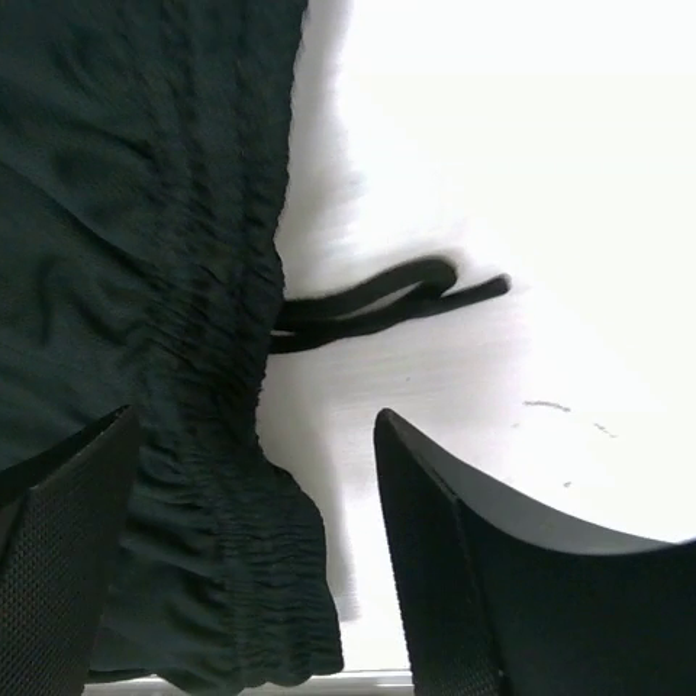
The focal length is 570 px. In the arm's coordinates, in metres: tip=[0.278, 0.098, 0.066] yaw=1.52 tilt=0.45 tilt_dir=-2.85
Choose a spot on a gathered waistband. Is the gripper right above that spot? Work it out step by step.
Gathered waistband: at (215, 363)
Spot straight below the gripper: (286, 335)
Offset right in the image: about -0.025 m
Offset up in the image: about -0.010 m
Image right, in the arm's axes = (cos(yaw), sin(yaw)) = (cos(1.52), sin(1.52)) = (0.051, 0.999)
Image up, in the arm's axes = (-sin(yaw), cos(yaw)) = (-0.999, 0.051)
Move = offset right * image right + offset up * image up = -0.025 * (0.051, 0.999) + (-0.010) * (-0.999, 0.051) = (0.009, -0.025) m
New position = tip + move = (0.278, 0.098) + (0.009, -0.025) = (0.287, 0.073) m
Distance to move = sqrt(0.009^2 + (-0.025)^2) = 0.027 m
Lined up (within 0.02 m)? 0.027 >= 0.02, so no
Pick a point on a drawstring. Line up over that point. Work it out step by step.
Drawstring: at (403, 312)
Spot straight below the gripper: (286, 335)
Offset right in the image: about 0.038 m
Offset up in the image: about 0.011 m
Image right, in the arm's axes = (cos(yaw), sin(yaw)) = (cos(1.52), sin(1.52)) = (0.051, 0.999)
Image up, in the arm's axes = (-sin(yaw), cos(yaw)) = (-0.999, 0.051)
Move = offset right * image right + offset up * image up = 0.038 * (0.051, 0.999) + 0.011 * (-0.999, 0.051) = (-0.009, 0.039) m
New position = tip + move = (0.278, 0.098) + (-0.009, 0.039) = (0.269, 0.137) m
Distance to move = sqrt((-0.009)^2 + 0.039^2) = 0.040 m
Lined up before moving (within 0.02 m)? 0.040 >= 0.02, so no
